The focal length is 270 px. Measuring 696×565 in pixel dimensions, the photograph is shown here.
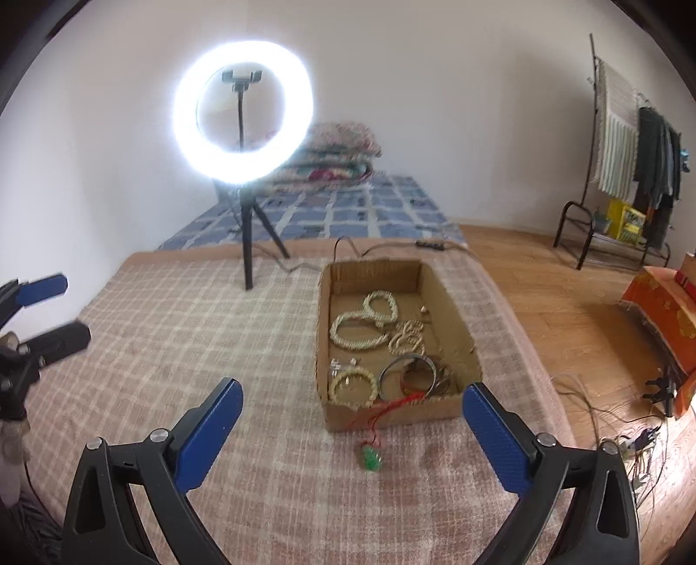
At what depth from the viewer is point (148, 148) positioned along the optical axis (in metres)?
0.595

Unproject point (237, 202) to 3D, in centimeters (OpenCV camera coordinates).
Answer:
(-52.5, -46.1, 110.5)

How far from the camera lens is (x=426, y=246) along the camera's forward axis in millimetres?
614

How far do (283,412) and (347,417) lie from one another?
0.290 ft

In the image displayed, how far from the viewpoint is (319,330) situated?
0.308 m

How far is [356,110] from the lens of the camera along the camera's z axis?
1.293 meters

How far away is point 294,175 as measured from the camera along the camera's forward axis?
1.112 metres

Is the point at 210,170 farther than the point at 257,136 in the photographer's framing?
No

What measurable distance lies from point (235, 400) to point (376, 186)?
1310 millimetres

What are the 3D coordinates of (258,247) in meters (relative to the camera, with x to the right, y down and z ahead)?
(-0.229, -0.136, 0.630)

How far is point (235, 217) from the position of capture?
0.895 m

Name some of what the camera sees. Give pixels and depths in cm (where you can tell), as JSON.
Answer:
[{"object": "box", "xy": [324, 330]}, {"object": "pendant", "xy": [370, 456], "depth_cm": 24.0}]

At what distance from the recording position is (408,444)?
0.250 m

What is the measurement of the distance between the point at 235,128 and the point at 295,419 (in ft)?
5.069

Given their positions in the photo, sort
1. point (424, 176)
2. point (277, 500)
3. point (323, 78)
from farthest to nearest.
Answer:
point (424, 176) → point (323, 78) → point (277, 500)

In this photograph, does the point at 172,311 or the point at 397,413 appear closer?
the point at 397,413

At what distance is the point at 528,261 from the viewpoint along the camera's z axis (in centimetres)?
128.6

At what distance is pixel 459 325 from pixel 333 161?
1023 millimetres
